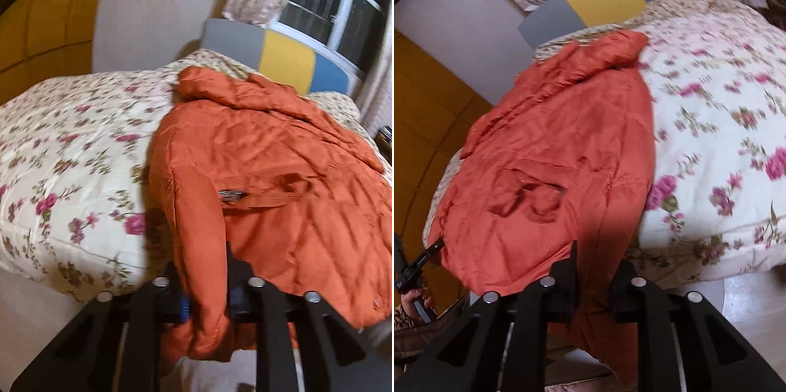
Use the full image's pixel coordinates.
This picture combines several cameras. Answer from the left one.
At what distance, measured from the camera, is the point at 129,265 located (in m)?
0.112

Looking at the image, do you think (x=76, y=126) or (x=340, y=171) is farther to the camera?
(x=76, y=126)

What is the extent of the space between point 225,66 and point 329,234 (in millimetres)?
1090

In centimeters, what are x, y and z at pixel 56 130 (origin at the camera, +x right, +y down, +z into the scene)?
(-21.1, -9.9, 21.0)

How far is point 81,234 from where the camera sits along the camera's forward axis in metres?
0.117

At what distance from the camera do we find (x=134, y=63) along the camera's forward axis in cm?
117.7

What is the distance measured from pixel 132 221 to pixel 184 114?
0.135 meters

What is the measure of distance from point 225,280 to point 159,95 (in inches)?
13.29

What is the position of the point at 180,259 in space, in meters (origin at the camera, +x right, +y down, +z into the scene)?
(-0.007, 0.030, 0.083)

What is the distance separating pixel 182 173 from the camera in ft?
0.395

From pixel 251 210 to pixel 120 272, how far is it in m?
0.104

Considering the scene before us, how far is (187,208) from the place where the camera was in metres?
0.099

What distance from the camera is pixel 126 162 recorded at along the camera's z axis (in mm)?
170

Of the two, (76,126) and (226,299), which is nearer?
(226,299)

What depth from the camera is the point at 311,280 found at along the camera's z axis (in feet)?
0.321

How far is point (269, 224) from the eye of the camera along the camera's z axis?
0.123 metres

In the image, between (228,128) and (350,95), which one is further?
(350,95)
